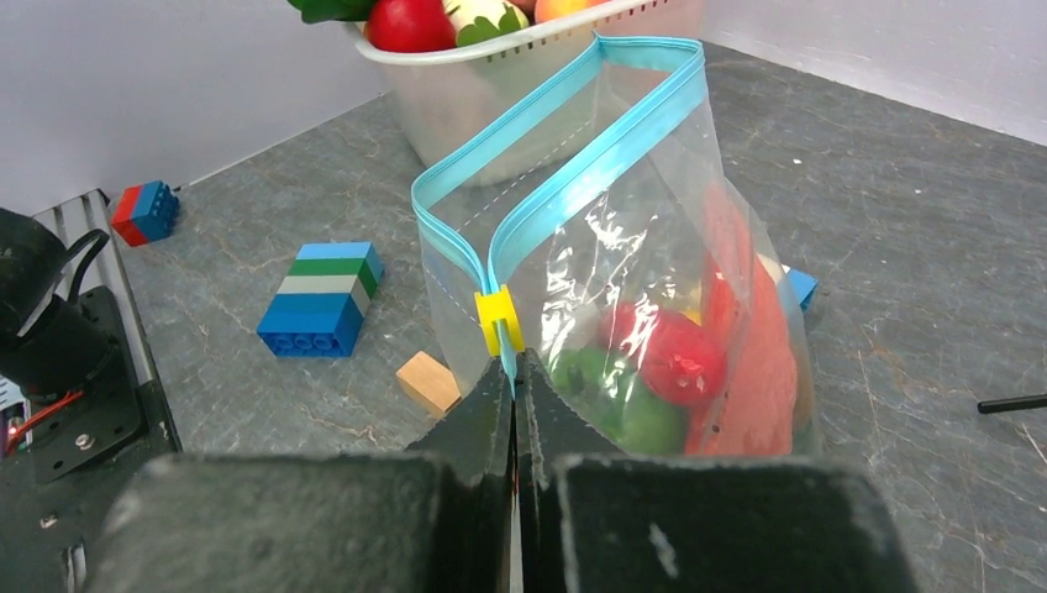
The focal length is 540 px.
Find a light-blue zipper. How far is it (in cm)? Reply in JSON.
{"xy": [667, 54], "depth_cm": 21.7}
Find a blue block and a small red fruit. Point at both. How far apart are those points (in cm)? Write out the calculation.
Blue block: at (310, 324), depth ~ 39.3 cm
Small red fruit: at (409, 27), depth ~ 44.7 cm
Difference across the image ~ 25.4 cm
Depth difference = 44.7 - 39.3 = 5.4 cm
Straight-line distance = sqrt(difference across the image**2 + depth difference**2) = sqrt(25.4**2 + 5.4**2) = 26.0 cm
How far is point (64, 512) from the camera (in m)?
0.347
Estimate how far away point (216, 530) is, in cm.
3.1
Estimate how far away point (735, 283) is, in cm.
21.4
